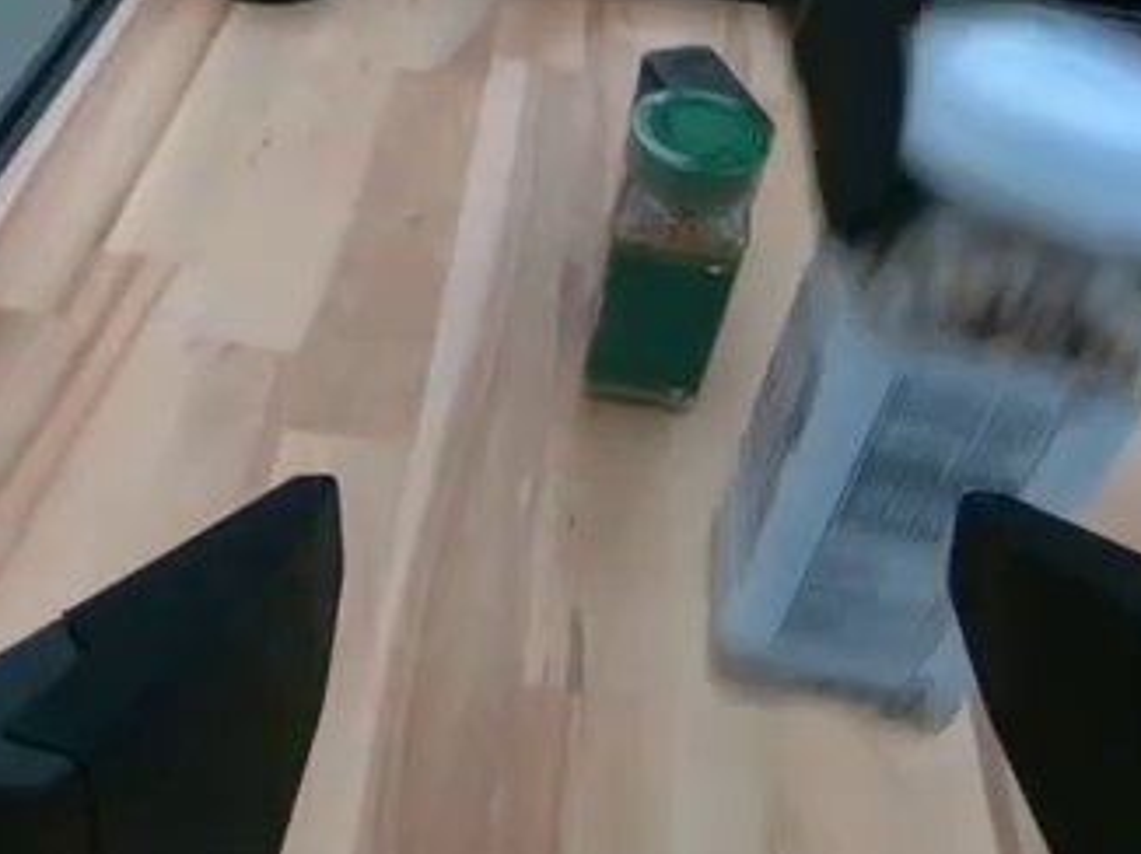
Prompt: Whats the length of the green-lidded jar
A) 0.042 meters
B) 0.074 meters
C) 0.129 meters
D) 0.024 meters
Response: C

Prompt: Depth-wise, the green-lidded jar or the lid at (1076, 127): which comes first?
A) the lid
B) the green-lidded jar
Response: A

Prompt: Edge to edge, how wide is the green-lidded jar?
A) 0.043 meters
B) 0.129 meters
C) 0.089 meters
D) 0.062 meters
Response: A

